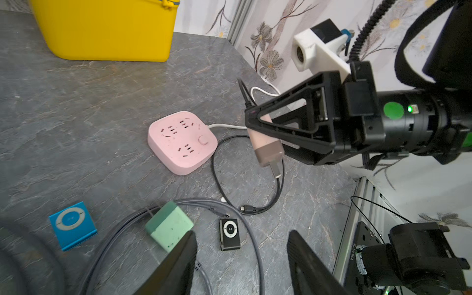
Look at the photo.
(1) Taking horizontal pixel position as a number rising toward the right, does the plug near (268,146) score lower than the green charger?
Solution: No
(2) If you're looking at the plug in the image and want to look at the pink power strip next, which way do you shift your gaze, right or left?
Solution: Left
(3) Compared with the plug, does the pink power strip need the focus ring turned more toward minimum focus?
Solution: No
